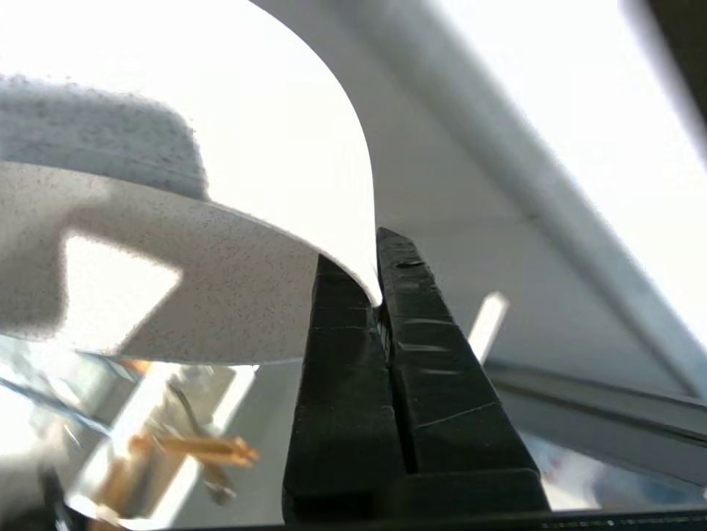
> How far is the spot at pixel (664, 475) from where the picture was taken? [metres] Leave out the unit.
0.520
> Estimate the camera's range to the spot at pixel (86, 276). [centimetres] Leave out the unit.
17.4
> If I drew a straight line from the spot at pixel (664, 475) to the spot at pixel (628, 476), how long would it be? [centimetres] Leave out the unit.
4.5
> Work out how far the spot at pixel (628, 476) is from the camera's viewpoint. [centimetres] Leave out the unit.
55.9
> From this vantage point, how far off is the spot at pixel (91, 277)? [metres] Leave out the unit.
0.175
